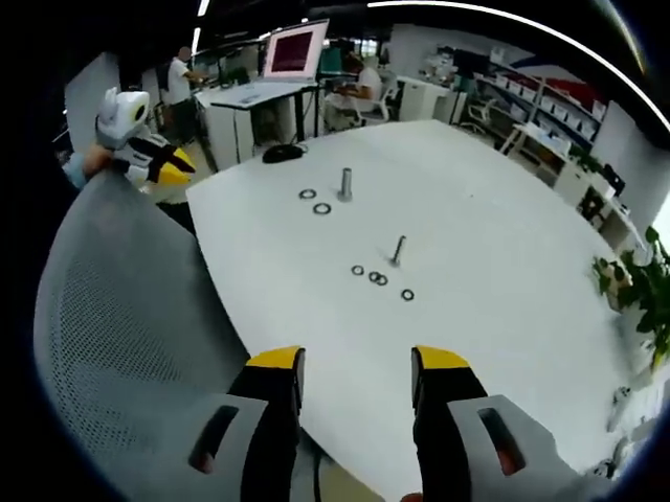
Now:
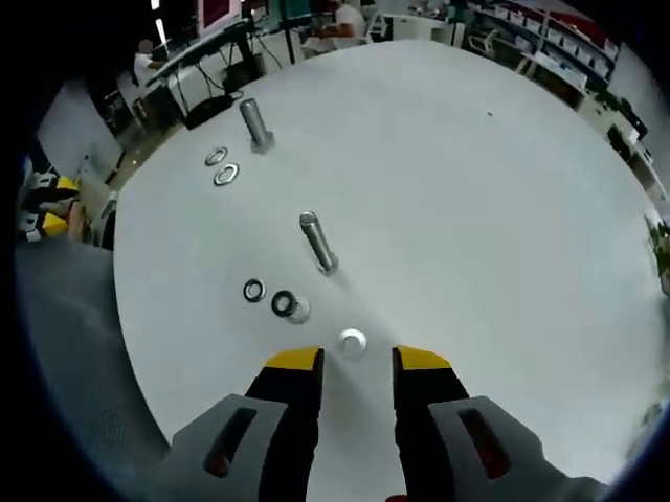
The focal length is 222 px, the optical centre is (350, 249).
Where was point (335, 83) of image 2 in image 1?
[378, 161]
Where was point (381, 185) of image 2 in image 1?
[414, 232]
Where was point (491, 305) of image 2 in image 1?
[465, 286]
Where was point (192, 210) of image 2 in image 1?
[299, 224]
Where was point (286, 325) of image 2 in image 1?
[376, 286]
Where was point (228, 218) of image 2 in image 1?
[332, 234]
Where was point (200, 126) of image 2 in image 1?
[276, 164]
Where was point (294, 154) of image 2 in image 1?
[366, 207]
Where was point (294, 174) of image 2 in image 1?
[369, 219]
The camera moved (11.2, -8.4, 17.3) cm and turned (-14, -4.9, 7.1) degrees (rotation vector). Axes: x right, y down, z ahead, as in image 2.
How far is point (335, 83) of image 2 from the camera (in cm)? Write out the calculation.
Match in image 1: (378, 161)
Lens distortion: too large to triangulate
Depth: about 31.6 cm
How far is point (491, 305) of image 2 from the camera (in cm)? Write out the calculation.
Match in image 1: (465, 286)
Lens distortion: too large to triangulate
Depth: about 13.6 cm
